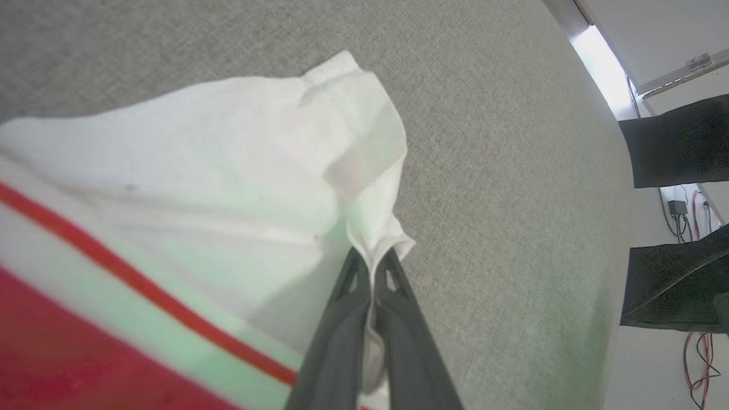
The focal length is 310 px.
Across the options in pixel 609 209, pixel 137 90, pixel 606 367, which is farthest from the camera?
pixel 609 209

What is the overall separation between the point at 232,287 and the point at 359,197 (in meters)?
0.053

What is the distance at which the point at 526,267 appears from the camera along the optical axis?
17.6 centimetres

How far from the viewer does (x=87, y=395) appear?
6.8 centimetres

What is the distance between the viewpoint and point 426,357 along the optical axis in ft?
0.201

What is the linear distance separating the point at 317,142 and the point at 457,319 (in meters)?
0.099

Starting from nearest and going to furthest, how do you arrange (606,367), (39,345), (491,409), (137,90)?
(39,345) < (137,90) < (491,409) < (606,367)

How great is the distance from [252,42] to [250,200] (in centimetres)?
6.1

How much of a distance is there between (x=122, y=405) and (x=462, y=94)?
0.644 feet

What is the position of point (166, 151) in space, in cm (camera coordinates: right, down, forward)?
(-5.8, -1.6, 9.3)

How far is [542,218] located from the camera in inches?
7.79

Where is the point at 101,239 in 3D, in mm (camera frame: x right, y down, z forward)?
(-68, 9, 79)

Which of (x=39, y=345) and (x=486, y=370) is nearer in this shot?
(x=39, y=345)

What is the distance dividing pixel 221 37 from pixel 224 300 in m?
0.090

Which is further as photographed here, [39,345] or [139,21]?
[139,21]

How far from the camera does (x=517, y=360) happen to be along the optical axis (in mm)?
156

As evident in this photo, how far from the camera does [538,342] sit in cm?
16.9

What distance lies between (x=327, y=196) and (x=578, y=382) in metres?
0.200

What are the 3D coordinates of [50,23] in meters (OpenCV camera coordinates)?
(-0.089, -0.052, 0.087)

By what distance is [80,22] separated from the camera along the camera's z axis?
0.299 ft

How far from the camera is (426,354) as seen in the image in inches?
2.43

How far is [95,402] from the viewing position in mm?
68

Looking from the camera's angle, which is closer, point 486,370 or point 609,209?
point 486,370
